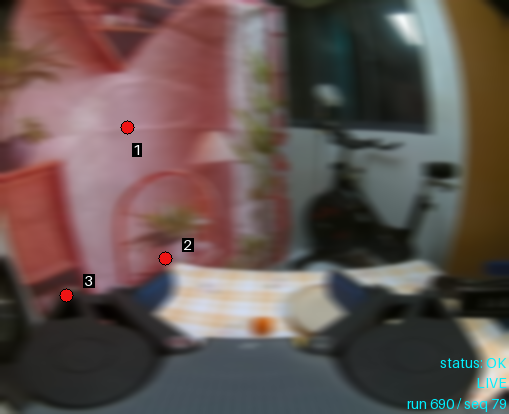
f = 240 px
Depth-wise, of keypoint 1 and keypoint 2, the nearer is keypoint 1.
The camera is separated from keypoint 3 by 0.076 m.
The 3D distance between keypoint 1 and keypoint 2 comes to 0.449 m.
